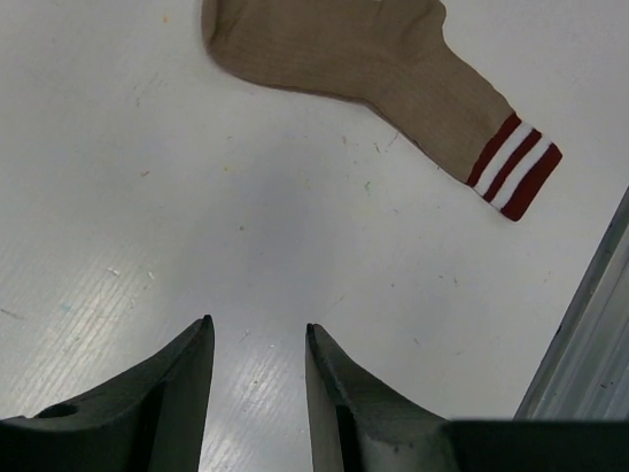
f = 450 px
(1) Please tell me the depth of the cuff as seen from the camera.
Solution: 14.3 inches
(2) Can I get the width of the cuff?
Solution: 2.3 inches
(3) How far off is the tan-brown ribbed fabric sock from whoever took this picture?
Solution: 13.2 inches
